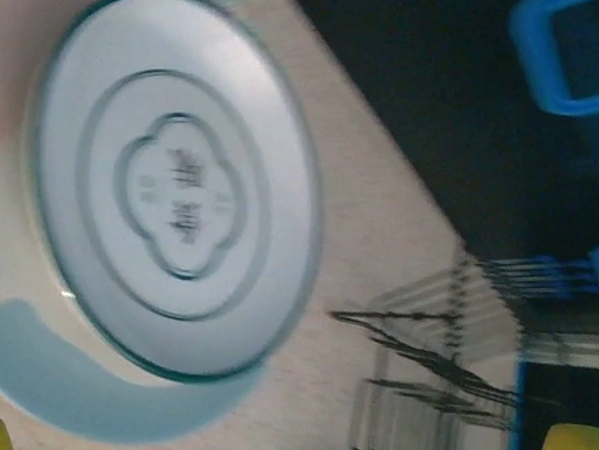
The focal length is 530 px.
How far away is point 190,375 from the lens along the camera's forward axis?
24.8cm

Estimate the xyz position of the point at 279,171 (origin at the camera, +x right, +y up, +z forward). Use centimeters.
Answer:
(-1.4, 3.4, 34.6)

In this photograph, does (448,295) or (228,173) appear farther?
(448,295)

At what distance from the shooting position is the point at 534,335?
0.902 m

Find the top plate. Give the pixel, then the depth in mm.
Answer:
(178, 189), 278 mm

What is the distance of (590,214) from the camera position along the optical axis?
585 mm

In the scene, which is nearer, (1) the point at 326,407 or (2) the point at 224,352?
(2) the point at 224,352

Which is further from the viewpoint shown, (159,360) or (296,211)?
(296,211)

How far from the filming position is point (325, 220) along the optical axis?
0.436m

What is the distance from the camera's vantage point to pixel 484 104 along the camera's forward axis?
1.576 ft

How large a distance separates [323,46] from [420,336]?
12.13 inches

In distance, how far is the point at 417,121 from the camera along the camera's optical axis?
519mm

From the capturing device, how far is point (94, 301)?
0.216m

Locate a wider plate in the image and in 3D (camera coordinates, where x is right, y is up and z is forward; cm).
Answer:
(8, 352), at (-11.6, -5.1, 20.0)

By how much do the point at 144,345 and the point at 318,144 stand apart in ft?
0.820

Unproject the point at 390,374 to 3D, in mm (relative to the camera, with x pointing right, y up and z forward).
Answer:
(87, -143, 506)

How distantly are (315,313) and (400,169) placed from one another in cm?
21.2

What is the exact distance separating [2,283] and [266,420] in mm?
213

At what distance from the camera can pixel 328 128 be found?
1.478ft
